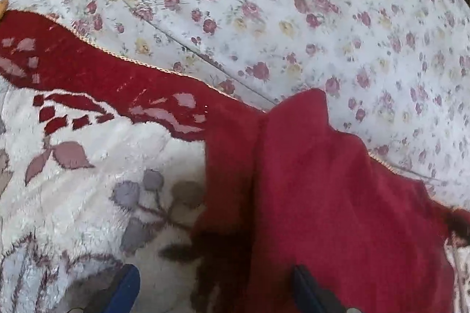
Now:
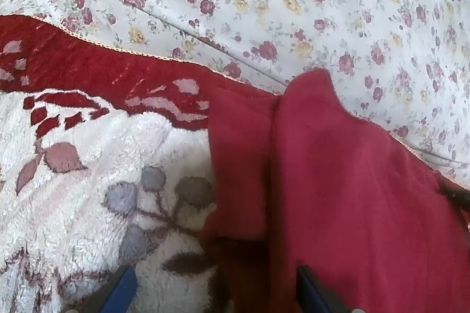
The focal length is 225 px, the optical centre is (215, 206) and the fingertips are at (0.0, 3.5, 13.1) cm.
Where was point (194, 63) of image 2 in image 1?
[193, 78]
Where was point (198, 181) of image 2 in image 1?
[192, 185]
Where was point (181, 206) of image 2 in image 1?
[176, 204]
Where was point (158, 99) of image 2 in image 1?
[159, 110]
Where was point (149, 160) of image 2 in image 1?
[150, 164]
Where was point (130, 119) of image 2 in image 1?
[133, 126]
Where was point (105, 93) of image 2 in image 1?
[110, 99]
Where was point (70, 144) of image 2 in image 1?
[77, 143]
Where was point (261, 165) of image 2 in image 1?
[247, 176]
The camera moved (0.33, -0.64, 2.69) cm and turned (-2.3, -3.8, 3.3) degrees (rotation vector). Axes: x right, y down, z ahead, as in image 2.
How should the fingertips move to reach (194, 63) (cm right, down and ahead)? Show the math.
Same point in image 1: (193, 78)
Lens distortion: too large to triangulate
Depth ≈ 24.8 cm
Right of the camera ≈ -2.6 cm
Down from the camera ≈ -18.4 cm
From the fingertips = (right, down, depth) - fingertips = (-2.6, -18.4, 24.8) - (0.0, 3.5, 13.1) = (-2.6, -21.9, 11.7) cm
Between the fingers? no
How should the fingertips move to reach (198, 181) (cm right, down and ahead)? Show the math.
Same point in image 1: (192, 185)
Lens distortion: small
Without the rotation = (192, 185) rotated by (2.3, 3.8, -3.3) degrees = (205, 177)
Parallax in x = 205 - 198 = 7 px, too small to triangulate
Depth ≈ 15.5 cm
Right of the camera = (x - centre x) * depth / focal length = (198 - 215) * 15.5 / 225 = -1.2 cm
Down from the camera = (y - centre y) * depth / focal length = (181 - 206) * 15.5 / 225 = -1.7 cm
From the fingertips = (right, down, depth) - fingertips = (-1.2, -1.7, 15.5) - (0.0, 3.5, 13.1) = (-1.2, -5.2, 2.4) cm
Between the fingers? no
